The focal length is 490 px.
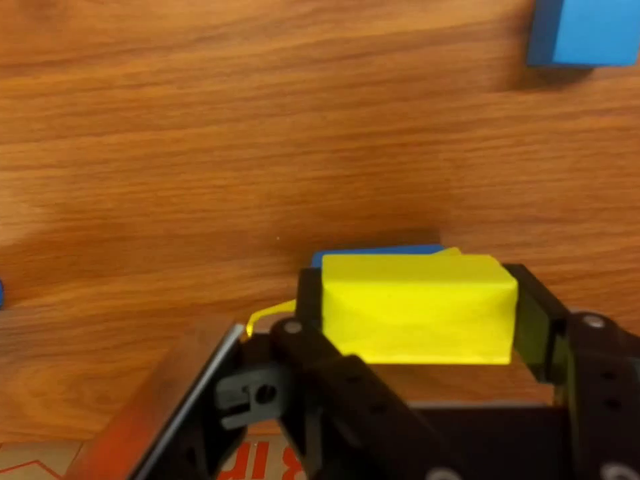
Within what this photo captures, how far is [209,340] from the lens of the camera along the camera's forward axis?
11.4cm

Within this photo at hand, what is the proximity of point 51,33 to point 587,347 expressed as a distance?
0.236 metres

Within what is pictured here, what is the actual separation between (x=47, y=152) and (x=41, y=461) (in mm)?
177

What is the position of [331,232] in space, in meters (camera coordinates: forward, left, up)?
(0.232, -0.006, 0.004)

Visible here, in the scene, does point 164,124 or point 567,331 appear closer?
point 567,331

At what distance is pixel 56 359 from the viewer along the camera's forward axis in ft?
0.891

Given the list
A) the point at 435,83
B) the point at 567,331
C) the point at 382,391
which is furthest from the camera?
the point at 435,83

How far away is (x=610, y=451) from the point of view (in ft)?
0.237

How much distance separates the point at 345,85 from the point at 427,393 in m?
0.159

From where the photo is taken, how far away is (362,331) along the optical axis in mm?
155

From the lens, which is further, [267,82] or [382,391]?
[267,82]

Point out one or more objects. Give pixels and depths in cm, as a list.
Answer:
- topmost yellow block (418, 313): 15.2 cm

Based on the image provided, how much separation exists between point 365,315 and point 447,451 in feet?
0.264

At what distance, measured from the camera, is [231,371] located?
0.110m

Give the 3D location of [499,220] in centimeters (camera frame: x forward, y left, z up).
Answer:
(22.1, -8.2, 0.9)

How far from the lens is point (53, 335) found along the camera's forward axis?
0.874 feet

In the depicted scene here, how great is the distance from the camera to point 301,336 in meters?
0.118

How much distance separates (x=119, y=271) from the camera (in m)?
0.250
